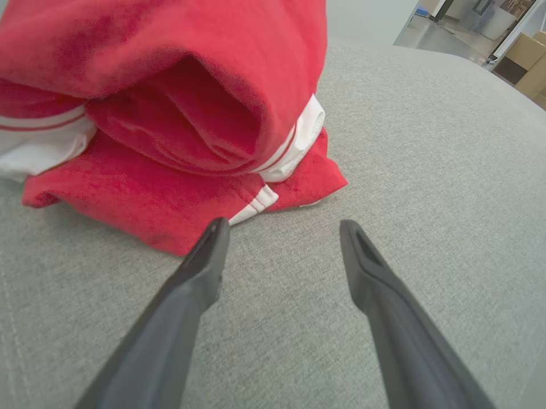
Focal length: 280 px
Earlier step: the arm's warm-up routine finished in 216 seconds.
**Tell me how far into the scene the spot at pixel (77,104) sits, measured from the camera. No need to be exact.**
12 cm

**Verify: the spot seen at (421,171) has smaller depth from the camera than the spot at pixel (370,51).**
Yes

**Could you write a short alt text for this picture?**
Two dark gripper fingers reach over a grey surface towards a crumpled piece of fabric.

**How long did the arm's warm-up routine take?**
The arm's warm-up routine took 216 seconds.

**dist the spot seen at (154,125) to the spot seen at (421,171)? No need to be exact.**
25 cm

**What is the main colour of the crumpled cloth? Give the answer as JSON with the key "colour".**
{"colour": "red"}

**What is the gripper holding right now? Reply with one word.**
Nothing

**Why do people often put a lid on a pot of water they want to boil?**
A lid keeps heat from escaping, so the water boils sooner.

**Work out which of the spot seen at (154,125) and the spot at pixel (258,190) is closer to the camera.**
The spot seen at (154,125)

